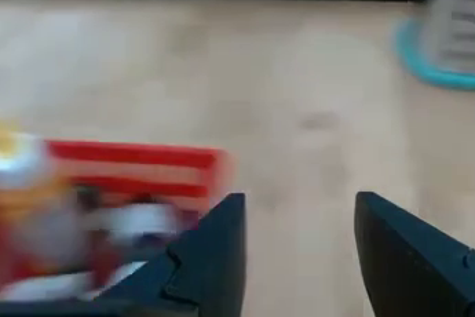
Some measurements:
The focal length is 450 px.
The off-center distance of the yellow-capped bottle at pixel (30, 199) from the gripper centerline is 0.122 meters to the left.
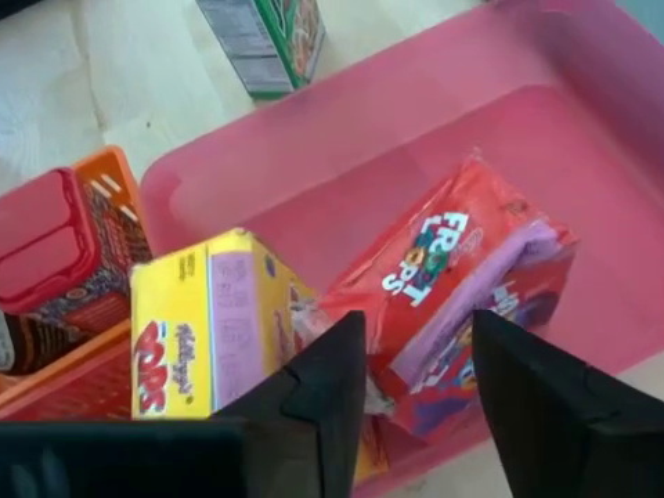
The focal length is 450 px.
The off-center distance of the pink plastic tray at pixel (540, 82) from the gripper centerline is 0.092 meters to the right.
